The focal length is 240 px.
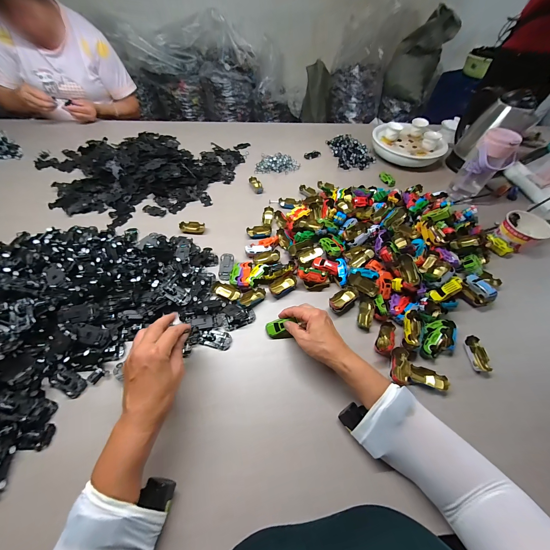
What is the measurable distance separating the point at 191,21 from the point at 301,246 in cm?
213.4

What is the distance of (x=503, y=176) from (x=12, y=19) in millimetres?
1642

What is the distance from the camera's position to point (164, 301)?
1.504ft

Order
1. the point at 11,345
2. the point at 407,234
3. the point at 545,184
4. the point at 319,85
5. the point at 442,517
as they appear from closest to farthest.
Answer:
the point at 442,517 → the point at 11,345 → the point at 407,234 → the point at 545,184 → the point at 319,85

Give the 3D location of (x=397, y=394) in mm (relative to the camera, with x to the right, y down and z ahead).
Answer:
(175, 171, 338)

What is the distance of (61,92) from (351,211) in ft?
4.152

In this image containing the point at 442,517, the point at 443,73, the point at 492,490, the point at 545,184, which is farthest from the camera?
the point at 443,73

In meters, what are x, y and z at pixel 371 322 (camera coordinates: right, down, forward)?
(0.198, 0.098, 0.485)

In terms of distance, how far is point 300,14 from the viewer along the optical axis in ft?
5.669

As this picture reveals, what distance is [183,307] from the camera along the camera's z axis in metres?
0.467

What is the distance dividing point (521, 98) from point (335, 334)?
34.77 inches

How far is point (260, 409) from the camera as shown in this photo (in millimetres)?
379

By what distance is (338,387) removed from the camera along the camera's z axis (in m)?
0.397

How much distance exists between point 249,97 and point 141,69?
82.9 centimetres

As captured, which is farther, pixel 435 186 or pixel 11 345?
pixel 435 186

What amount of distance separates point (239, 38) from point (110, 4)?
0.854 m

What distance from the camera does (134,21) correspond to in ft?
5.264

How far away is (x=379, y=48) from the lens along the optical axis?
1770 millimetres

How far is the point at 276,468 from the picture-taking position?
34.4 centimetres

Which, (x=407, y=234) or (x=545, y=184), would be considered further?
(x=545, y=184)

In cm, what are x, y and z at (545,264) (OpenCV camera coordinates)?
(67.4, -2.7, 59.0)

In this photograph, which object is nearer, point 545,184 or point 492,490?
point 492,490

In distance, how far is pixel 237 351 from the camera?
0.437 m
